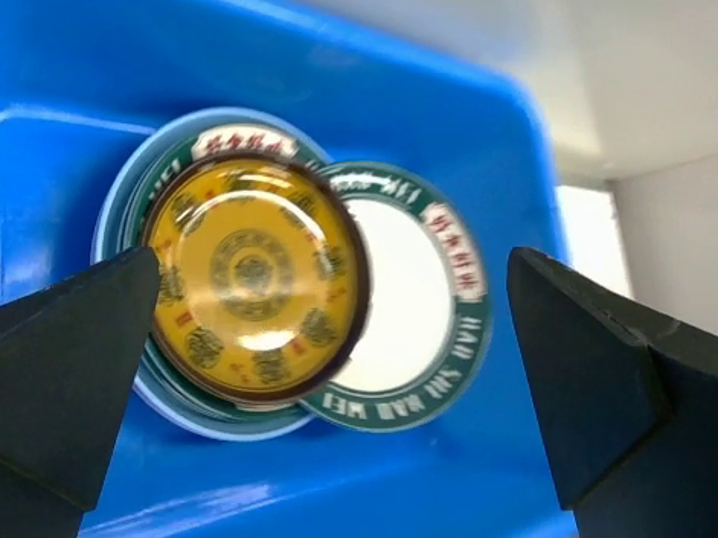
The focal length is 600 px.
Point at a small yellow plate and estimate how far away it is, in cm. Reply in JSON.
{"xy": [259, 316], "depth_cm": 33.8}
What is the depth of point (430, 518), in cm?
36.2
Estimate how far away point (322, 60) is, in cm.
34.4
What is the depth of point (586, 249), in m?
0.71
